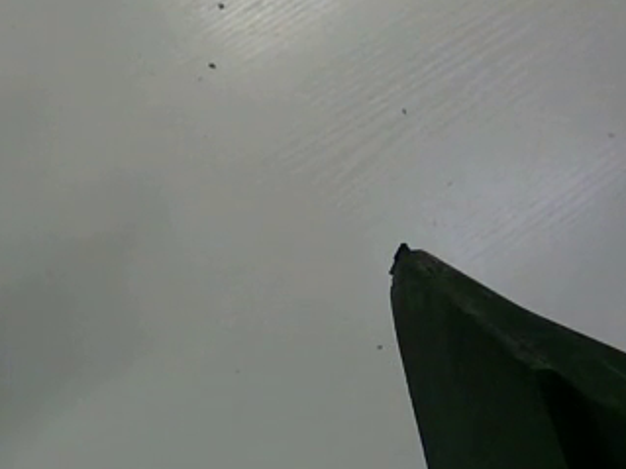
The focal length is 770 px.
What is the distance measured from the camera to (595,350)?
10.1 centimetres

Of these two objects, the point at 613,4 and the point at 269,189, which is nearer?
the point at 269,189

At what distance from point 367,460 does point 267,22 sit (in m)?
0.228

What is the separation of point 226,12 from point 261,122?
54 mm

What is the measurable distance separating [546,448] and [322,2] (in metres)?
0.299

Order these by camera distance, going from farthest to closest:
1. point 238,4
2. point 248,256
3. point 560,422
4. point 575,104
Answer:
point 575,104 → point 248,256 → point 238,4 → point 560,422

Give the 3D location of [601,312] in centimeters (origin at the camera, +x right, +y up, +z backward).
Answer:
(14.9, -4.0, -42.9)

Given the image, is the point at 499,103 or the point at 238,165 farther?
the point at 499,103

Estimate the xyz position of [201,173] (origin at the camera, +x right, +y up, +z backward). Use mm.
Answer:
(-53, 29, -360)

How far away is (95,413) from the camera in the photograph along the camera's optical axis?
37.1 cm

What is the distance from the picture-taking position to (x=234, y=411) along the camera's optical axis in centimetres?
38.9

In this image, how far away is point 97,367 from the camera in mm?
366

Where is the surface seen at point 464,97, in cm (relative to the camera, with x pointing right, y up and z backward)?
(7.3, 6.8, -38.5)

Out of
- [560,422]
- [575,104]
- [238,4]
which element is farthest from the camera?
[575,104]

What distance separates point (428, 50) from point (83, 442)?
0.254 metres

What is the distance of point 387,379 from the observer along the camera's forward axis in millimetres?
406

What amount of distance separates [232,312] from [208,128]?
0.091m

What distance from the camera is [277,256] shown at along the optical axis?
378 mm

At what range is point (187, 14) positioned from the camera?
34.3 centimetres

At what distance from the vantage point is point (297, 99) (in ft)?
1.195

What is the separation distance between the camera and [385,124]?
0.378 m

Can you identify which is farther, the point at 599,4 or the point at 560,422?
the point at 599,4

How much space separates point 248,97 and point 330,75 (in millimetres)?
41
